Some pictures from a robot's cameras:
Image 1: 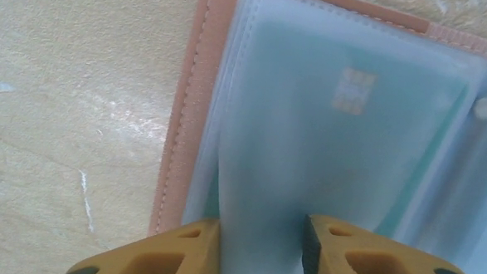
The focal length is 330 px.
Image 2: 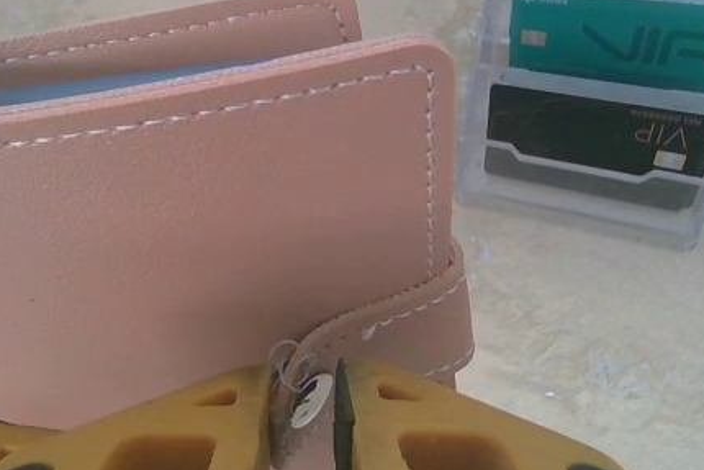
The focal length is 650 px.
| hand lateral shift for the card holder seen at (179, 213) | 1.6 cm left |
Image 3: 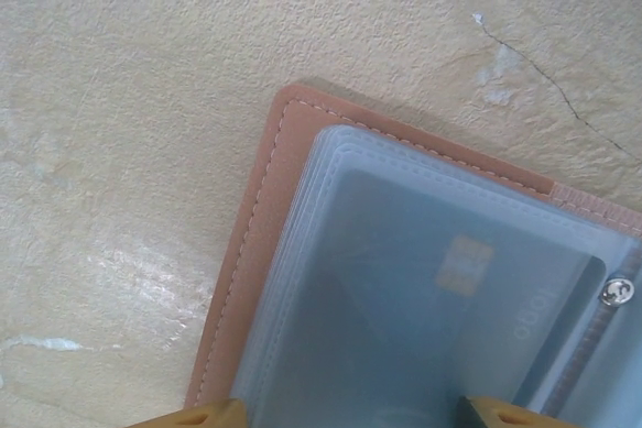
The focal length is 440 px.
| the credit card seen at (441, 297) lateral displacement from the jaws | 1.9 cm right |
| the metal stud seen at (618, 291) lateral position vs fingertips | 5.8 cm right |
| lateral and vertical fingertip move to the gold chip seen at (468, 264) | 2.5 cm right, then 3.0 cm up |
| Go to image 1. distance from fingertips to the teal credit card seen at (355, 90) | 4.7 cm |
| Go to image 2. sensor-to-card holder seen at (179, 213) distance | 8.1 cm |
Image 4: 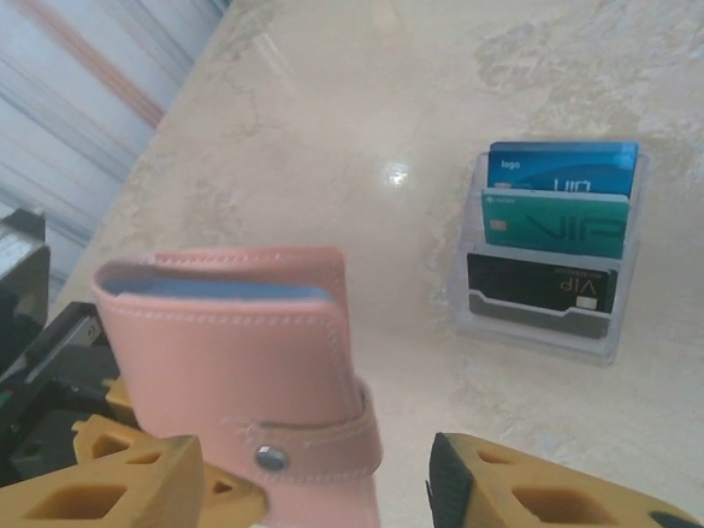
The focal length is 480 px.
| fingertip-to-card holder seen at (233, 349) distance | 3.9 cm |
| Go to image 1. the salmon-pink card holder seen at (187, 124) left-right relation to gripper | Left |
